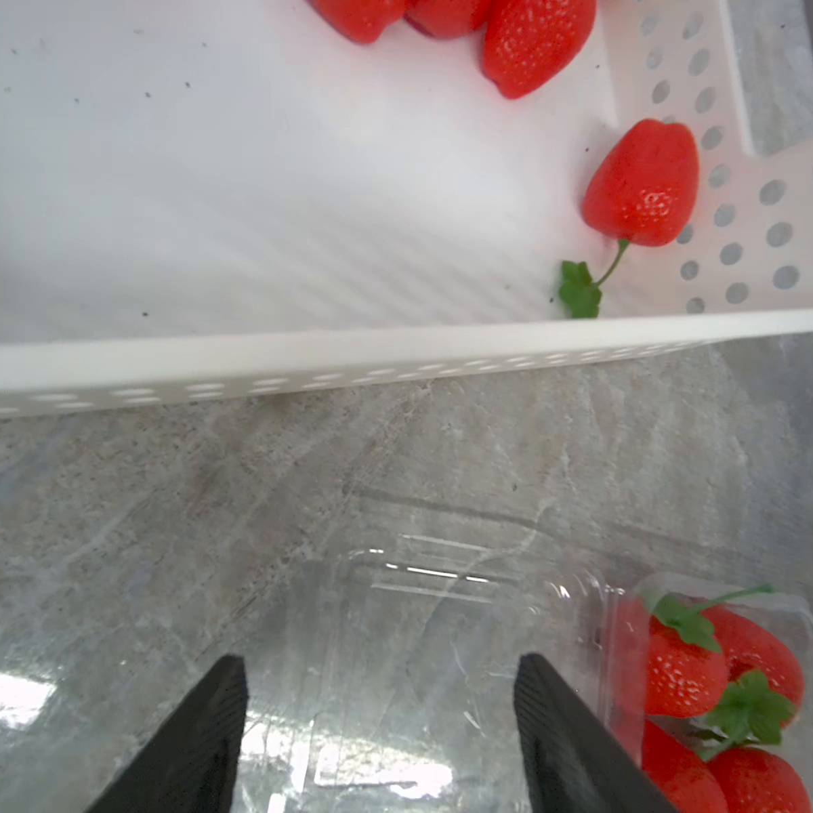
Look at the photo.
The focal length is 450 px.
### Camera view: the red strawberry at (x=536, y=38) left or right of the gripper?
Right.

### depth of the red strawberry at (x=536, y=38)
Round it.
Approximately 17 cm.

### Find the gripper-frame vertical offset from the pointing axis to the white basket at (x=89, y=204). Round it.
Up 8 cm.

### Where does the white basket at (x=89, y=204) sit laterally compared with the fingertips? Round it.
Left 9 cm.

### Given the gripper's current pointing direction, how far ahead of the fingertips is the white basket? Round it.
Approximately 8 cm.

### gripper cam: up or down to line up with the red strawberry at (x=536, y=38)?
Up.

